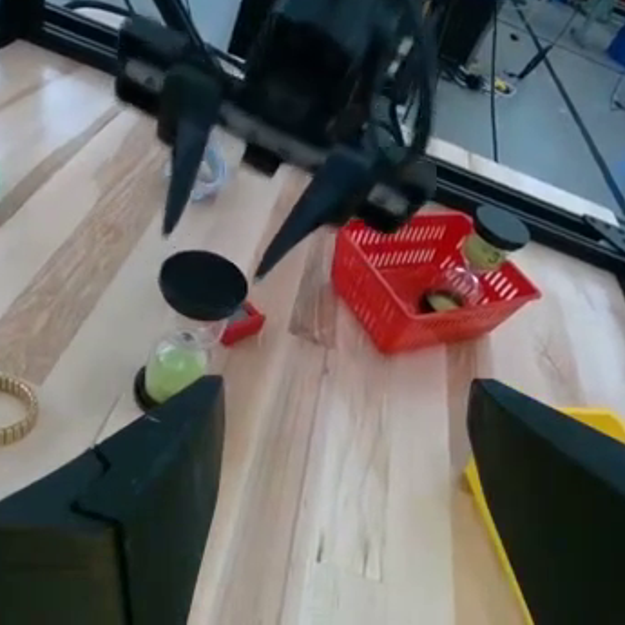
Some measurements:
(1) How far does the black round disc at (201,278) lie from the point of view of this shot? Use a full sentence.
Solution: The camera sees the black round disc at (201,278) at a depth of 0.304 metres.
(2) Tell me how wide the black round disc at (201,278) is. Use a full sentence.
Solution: The black round disc at (201,278) has a width of 0.044 metres.
